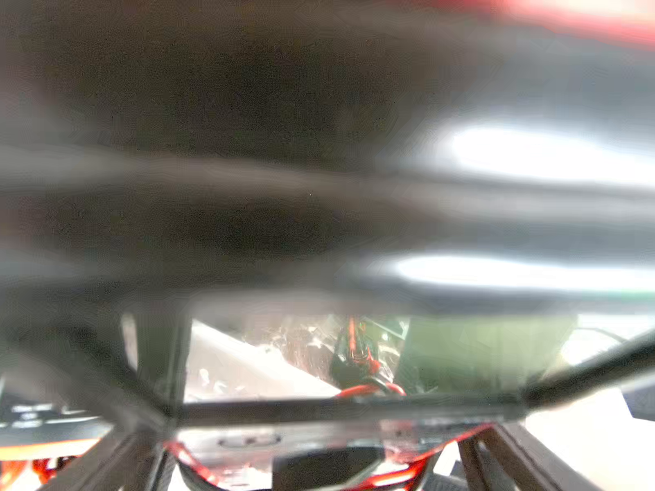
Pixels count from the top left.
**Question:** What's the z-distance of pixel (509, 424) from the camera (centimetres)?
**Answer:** It's about 7.3 centimetres away.

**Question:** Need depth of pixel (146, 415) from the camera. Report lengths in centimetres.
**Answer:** It's about 6.5 centimetres away.

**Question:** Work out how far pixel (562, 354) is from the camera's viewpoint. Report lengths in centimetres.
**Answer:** I'd estimate 8.3 centimetres.

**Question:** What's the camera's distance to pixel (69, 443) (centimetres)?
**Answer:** 9.1 centimetres from the camera.

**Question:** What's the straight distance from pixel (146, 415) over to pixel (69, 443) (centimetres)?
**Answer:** Around 5.7 centimetres.

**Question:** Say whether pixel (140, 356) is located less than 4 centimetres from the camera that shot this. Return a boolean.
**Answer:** false

